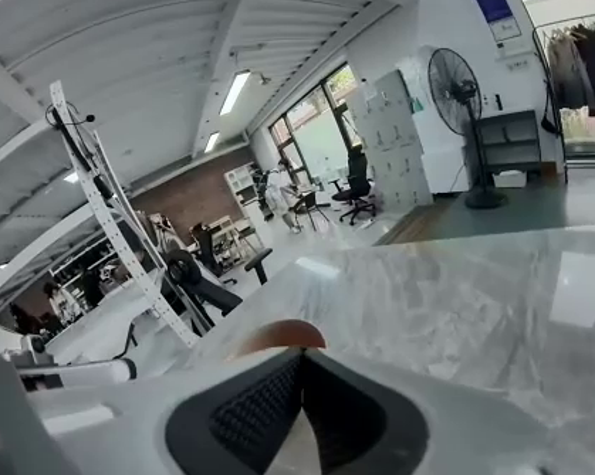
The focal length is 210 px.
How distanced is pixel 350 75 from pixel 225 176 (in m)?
3.63

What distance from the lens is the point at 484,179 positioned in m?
1.59

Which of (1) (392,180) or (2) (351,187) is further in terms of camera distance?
(2) (351,187)

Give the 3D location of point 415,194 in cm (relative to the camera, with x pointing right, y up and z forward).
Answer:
(156.7, 57.7, 261.4)

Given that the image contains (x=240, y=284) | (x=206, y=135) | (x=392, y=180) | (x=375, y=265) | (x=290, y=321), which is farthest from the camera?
(x=206, y=135)

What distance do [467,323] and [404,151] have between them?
2823 millimetres

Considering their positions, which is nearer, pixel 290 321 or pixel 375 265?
pixel 290 321

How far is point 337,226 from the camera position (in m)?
3.60

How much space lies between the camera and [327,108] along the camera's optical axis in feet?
12.56

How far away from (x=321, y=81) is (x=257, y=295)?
174.35 inches

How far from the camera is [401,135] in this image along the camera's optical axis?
236.2 cm

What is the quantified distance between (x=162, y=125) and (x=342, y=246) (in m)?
3.62

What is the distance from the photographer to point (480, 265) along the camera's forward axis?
21.2 cm

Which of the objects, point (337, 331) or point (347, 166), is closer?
point (337, 331)

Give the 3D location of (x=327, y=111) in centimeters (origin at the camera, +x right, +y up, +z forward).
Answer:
(57.2, 249.7, 387.3)

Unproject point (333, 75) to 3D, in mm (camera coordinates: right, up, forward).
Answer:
(623, 2952, 3357)

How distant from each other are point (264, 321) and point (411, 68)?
292.8 cm

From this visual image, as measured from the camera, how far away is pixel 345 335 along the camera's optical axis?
0.23 metres

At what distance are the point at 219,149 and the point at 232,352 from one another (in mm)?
5887

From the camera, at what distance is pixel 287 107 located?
4.54 metres

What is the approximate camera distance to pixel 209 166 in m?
5.22

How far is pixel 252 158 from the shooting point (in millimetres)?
5489

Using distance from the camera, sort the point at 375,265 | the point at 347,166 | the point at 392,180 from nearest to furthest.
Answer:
1. the point at 375,265
2. the point at 392,180
3. the point at 347,166
